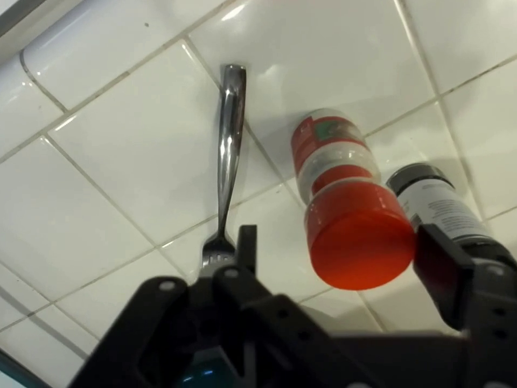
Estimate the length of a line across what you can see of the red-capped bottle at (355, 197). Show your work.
Actual size: about 3.6 cm
Edge pixels: (306, 206), (391, 191)
Size in pixels = sqrt((391 - 306)^2 + (206 - 191)^2) = 86 px
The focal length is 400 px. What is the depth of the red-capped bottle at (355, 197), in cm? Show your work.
Distance from the camera = focal length * actual size / size in pixels = 400 * 3.6 / 86 = 16.7 cm
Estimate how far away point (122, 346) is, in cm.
8.9
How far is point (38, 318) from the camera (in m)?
0.336
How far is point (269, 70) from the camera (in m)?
0.230
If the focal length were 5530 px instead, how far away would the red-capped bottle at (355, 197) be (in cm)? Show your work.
Distance from the camera = focal length * actual size / size in pixels = 5530 * 3.6 / 86 = 231.5 cm
